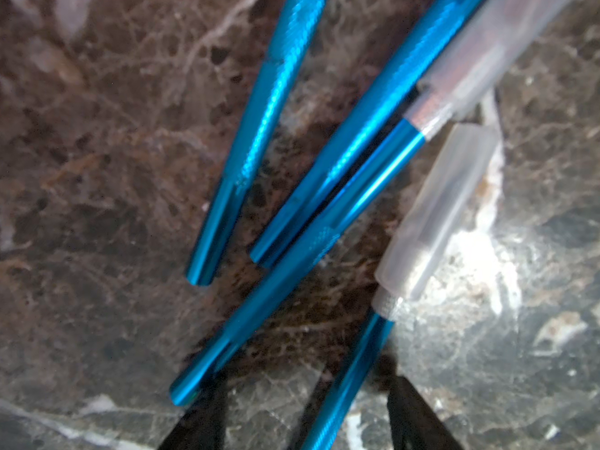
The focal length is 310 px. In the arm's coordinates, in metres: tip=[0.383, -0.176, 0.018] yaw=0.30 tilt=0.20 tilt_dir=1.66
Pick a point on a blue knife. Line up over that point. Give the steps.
Blue knife: at (333, 408)
Spot straight below the gripper: (306, 384)
Gap right in the image ≈ 0.008 m
Gap up in the image ≈ -0.002 m
Image right, in the arm's axes = (cos(yaw), sin(yaw)) = (cos(0.30), sin(0.30)) = (0.955, 0.296)
Image up, in the arm's axes = (-sin(yaw), cos(yaw)) = (-0.296, 0.955)
Move = gap right × image right + gap up × image up = 0.008 × (0.955, 0.296) + (-0.002) × (-0.296, 0.955) = (0.008, 0.000) m
Goal = tip + move = (0.383, -0.176) + (0.008, 0.000) = (0.391, -0.176) m
Distance to move = √(0.008² + 0.000²) = 0.008 m
Already lined up (within 0.02 m)? 0.008 < 0.02, so yes
